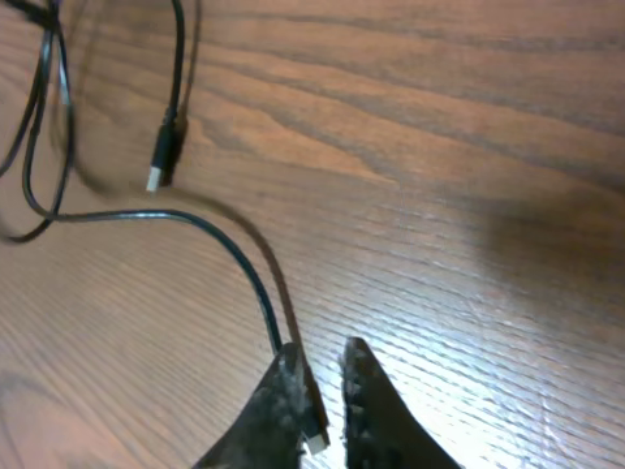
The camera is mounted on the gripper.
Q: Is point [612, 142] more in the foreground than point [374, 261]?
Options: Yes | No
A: Yes
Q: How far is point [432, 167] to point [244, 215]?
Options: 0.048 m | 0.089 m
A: 0.089 m
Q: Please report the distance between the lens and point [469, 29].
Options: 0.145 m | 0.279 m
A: 0.145 m
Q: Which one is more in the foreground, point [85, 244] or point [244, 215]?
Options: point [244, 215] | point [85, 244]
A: point [244, 215]
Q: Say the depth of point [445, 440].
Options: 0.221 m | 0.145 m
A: 0.145 m
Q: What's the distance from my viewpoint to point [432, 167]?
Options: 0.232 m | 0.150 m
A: 0.150 m
